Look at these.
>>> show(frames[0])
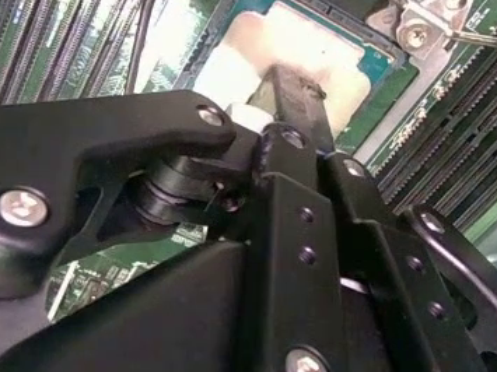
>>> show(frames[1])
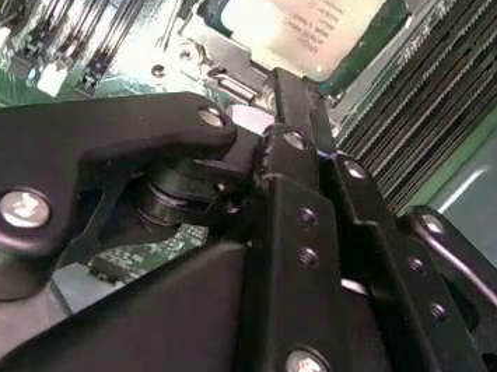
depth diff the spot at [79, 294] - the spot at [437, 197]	38 millimetres
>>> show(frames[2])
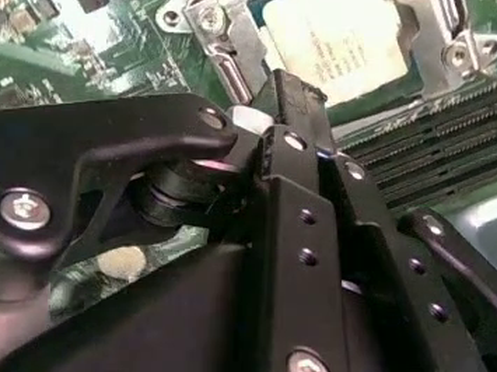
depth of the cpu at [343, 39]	179 millimetres
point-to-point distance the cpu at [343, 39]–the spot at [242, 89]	38 millimetres
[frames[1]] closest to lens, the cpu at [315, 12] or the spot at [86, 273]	the cpu at [315, 12]
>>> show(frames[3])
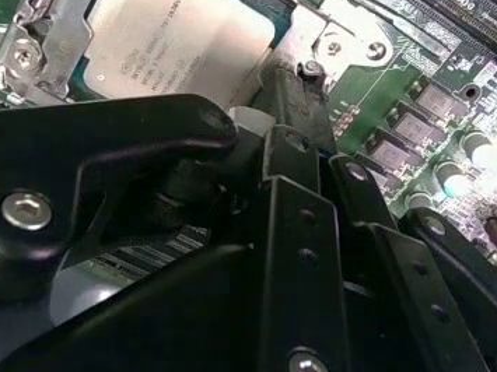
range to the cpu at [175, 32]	143 millimetres
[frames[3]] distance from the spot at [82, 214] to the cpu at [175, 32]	67 millimetres
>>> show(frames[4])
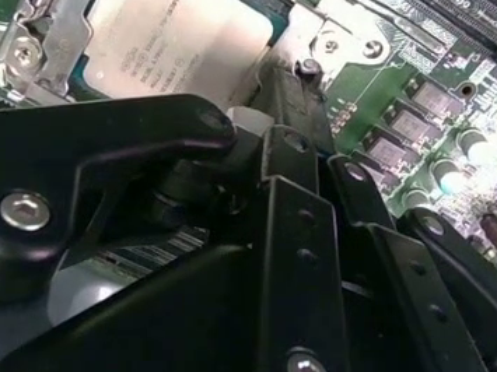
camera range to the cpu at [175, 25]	144 millimetres
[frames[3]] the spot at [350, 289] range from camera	95 millimetres
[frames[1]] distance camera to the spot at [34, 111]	87 millimetres
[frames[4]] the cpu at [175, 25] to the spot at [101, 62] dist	24 millimetres
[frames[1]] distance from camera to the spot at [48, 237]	69 millimetres
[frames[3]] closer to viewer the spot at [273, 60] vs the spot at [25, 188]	the spot at [25, 188]
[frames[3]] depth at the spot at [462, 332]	85 millimetres
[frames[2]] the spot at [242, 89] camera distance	190 millimetres
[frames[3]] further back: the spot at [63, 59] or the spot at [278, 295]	the spot at [63, 59]
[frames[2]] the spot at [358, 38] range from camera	178 millimetres
